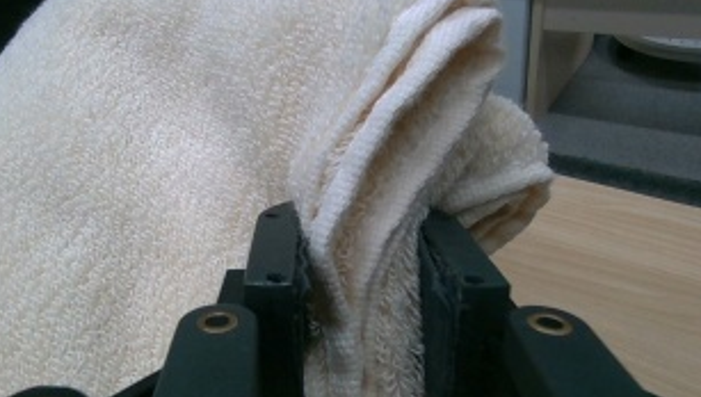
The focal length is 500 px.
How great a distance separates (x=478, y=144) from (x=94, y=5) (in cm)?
10.1

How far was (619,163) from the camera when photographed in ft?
4.51

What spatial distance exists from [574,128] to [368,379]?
158.9cm

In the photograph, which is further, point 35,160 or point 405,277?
point 35,160

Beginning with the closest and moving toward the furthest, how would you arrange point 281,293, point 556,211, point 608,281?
point 281,293 → point 608,281 → point 556,211

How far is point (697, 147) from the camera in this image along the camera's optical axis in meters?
1.37

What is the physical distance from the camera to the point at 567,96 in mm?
1654

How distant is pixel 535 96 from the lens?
1.49 m

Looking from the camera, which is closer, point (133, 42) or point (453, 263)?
point (453, 263)

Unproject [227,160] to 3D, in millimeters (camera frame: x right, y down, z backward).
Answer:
(-27, -8, -107)

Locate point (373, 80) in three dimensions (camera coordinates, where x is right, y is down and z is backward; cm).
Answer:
(0.4, -1.9, -8.3)

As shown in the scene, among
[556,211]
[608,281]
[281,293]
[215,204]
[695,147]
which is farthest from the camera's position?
[695,147]

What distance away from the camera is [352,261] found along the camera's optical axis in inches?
3.34

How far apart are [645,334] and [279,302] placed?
13.61 inches

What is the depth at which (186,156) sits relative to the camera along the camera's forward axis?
113mm

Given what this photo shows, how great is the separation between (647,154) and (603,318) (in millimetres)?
1211

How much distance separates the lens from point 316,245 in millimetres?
84

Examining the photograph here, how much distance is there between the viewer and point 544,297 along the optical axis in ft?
1.23

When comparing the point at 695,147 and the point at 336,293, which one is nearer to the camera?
the point at 336,293

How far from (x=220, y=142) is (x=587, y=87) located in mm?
1788

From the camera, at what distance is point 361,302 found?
0.275 feet

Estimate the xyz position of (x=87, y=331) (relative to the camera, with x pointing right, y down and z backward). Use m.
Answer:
(-0.057, 0.029, -0.103)
